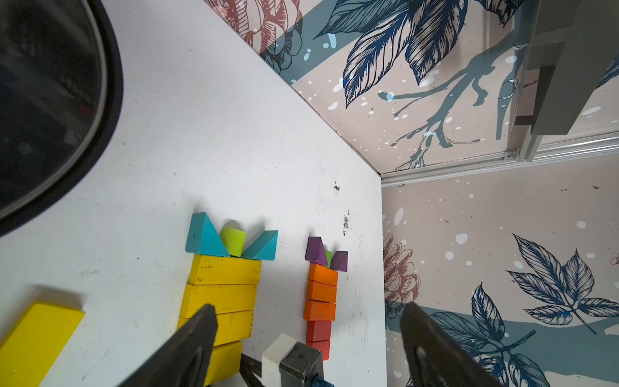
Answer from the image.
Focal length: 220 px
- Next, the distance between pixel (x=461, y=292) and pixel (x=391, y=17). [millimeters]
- Just about 696 millimeters.
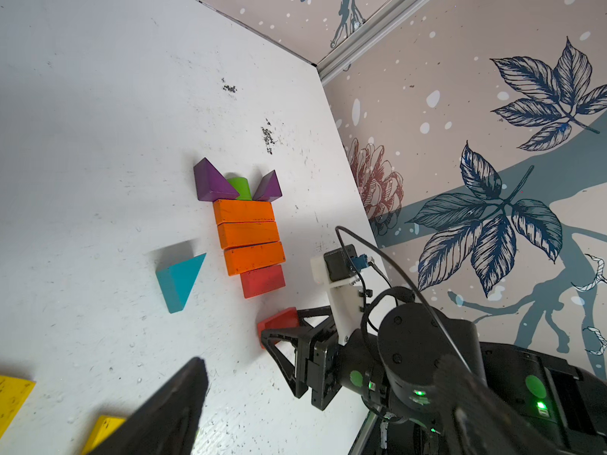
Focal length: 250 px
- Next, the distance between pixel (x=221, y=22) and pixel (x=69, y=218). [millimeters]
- Just about 397 millimeters.
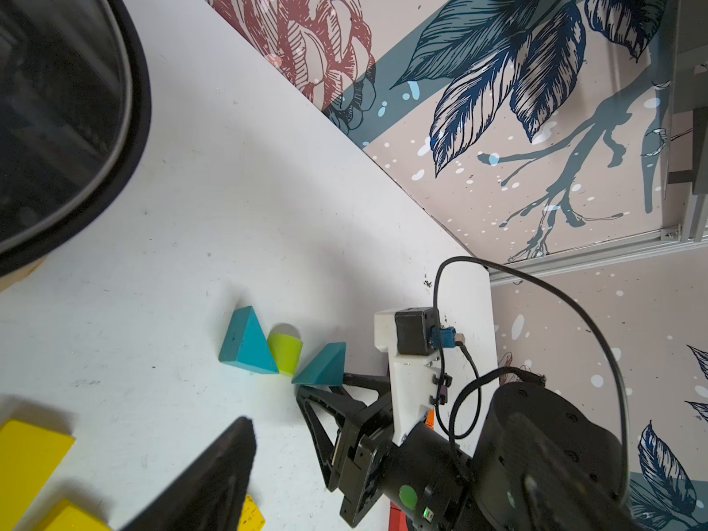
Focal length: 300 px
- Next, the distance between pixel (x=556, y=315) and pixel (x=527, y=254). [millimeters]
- Just about 159 millimeters.
